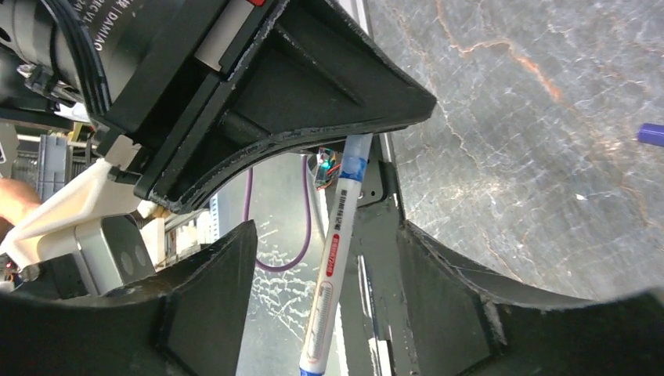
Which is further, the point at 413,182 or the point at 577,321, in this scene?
the point at 413,182

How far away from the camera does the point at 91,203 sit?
11.6 cm

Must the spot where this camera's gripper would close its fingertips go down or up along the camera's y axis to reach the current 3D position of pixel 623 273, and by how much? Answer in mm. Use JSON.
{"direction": "down", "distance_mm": 42}

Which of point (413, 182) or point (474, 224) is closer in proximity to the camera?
point (474, 224)

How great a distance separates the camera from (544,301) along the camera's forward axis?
0.064 m

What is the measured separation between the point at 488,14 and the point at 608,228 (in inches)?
8.47

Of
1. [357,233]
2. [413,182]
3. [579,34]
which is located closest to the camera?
[579,34]

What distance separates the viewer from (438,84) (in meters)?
0.353

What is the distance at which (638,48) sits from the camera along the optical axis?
0.776 feet

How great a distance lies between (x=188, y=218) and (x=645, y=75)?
2.671ft

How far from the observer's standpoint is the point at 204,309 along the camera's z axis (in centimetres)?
8.6

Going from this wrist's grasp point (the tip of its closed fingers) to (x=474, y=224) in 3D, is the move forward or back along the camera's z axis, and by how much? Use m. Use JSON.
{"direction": "forward", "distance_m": 0.165}

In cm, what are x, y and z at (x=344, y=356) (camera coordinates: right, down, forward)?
(1.8, 20.8, 42.0)

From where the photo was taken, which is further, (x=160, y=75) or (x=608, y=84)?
(x=608, y=84)

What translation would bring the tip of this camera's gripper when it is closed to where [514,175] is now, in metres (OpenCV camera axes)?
(0.160, -0.029, 0.142)

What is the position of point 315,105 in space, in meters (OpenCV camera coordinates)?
(-0.006, -0.034, 0.137)

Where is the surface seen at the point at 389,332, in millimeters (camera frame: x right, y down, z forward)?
(66, 160, 376)

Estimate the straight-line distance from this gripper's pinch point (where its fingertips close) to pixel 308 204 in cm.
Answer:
34.9

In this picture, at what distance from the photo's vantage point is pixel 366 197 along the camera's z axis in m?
0.405

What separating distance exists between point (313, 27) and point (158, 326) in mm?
120

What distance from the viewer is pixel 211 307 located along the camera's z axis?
0.091m

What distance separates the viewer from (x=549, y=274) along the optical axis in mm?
266

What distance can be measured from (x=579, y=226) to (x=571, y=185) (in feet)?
0.105

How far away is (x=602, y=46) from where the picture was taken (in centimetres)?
25.1

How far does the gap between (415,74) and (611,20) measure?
171 millimetres

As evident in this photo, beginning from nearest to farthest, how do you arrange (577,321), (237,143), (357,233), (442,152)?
(577,321) < (237,143) < (442,152) < (357,233)

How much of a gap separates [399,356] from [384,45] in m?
0.360
